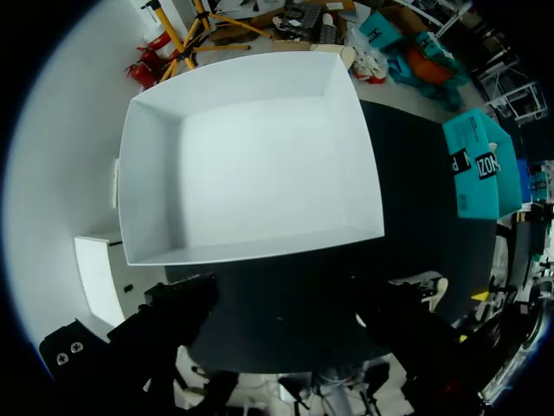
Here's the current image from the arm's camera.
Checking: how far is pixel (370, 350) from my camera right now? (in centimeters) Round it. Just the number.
35
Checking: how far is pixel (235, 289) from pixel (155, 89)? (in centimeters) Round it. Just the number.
42
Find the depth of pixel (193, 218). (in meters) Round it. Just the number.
0.34
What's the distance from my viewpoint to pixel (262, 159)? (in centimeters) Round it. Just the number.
34
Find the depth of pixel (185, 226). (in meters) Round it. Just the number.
0.34
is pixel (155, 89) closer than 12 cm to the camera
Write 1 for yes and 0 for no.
0
